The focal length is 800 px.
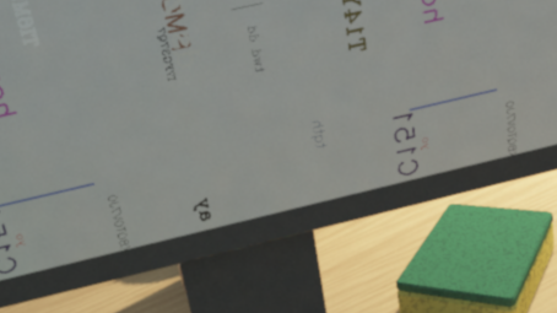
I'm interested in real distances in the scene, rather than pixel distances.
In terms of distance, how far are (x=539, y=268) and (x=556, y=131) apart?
0.611 feet

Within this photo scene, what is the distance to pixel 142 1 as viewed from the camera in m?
0.27

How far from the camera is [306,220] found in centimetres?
30.8

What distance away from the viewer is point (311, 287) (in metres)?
0.33

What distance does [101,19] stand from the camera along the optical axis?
264mm

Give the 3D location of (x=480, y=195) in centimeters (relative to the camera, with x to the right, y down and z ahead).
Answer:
(15.1, 2.9, 60.7)

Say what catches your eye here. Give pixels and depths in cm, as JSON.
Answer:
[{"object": "sponge", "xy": [477, 269], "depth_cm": 46.3}]

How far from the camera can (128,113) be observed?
277mm

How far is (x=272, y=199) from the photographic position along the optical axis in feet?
0.99

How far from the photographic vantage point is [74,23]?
263 millimetres

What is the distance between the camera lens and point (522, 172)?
323 mm

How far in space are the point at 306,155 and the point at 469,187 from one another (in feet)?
0.23

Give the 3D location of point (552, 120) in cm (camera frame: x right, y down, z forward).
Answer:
(10.7, -1.4, 31.7)
